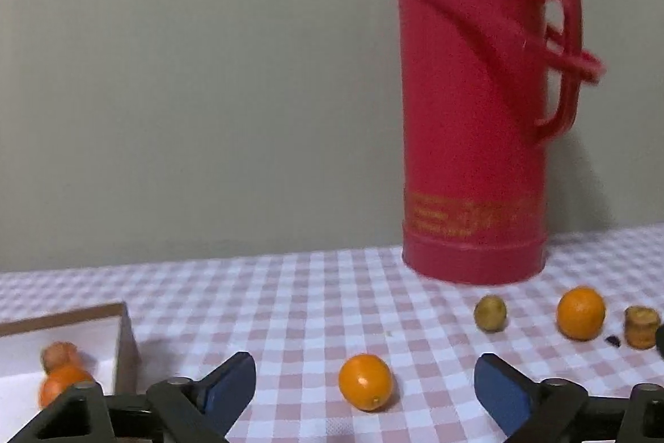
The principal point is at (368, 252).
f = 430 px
Estimate the camera-relative 3D coordinates of the tall red thermos flask. Units: metres. Axes: x right, y down, z forward. (0.093, -0.168, 0.309)
